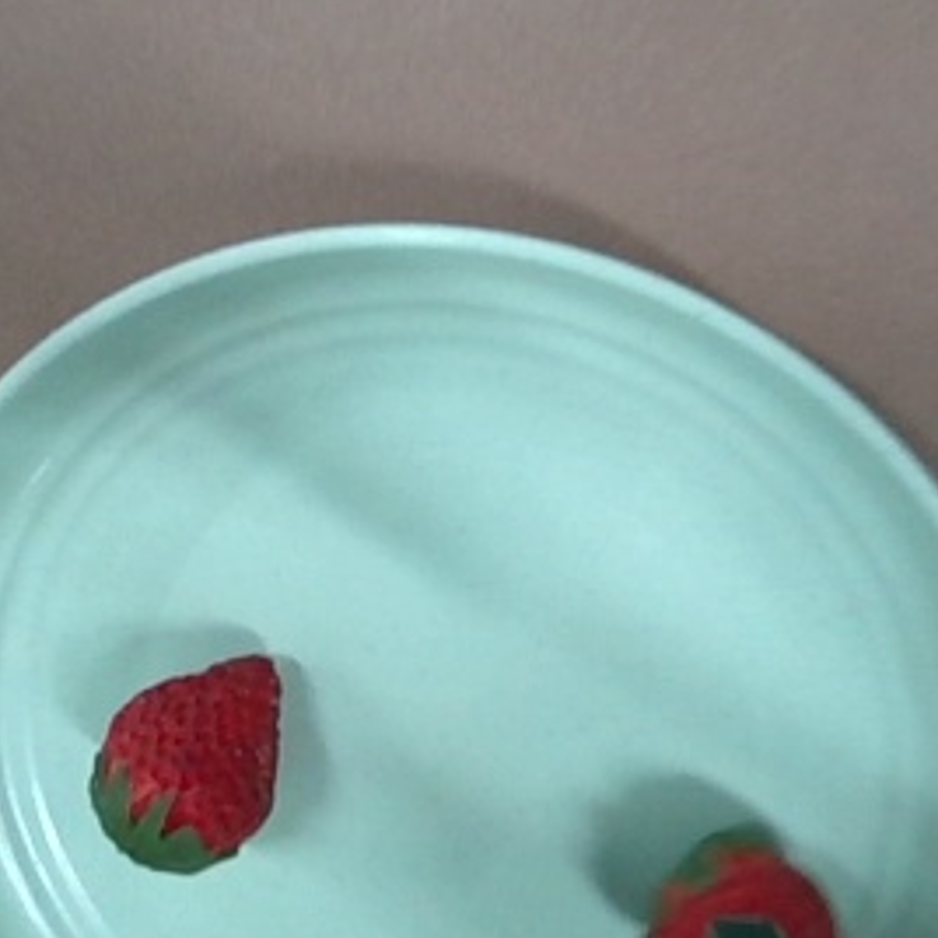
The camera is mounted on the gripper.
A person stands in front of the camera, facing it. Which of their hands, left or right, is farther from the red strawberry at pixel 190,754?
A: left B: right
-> A: left
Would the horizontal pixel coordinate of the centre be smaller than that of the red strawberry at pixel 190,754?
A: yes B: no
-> B: no
